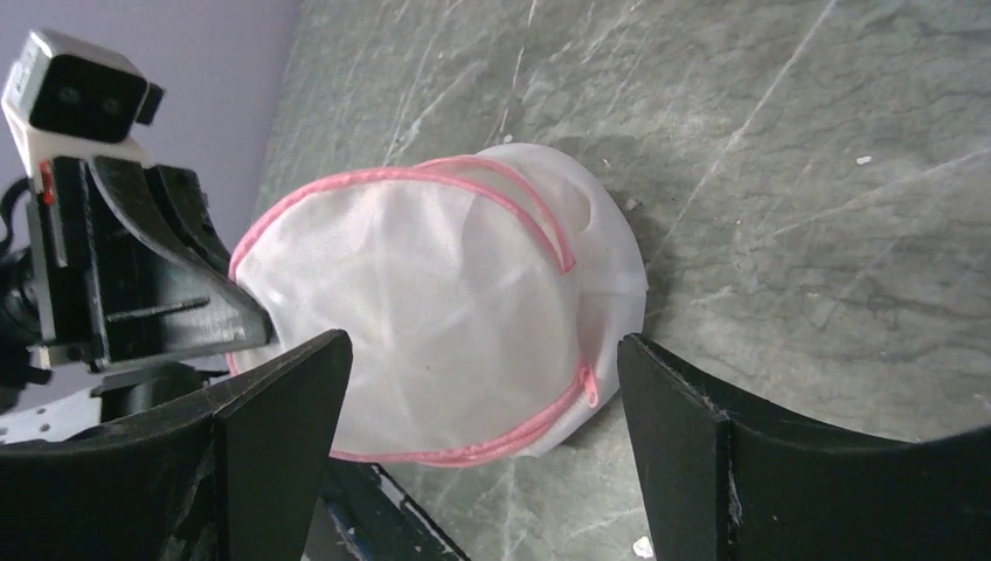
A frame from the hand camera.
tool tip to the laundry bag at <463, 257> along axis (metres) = 0.048
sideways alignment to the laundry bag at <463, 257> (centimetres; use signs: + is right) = -1.0
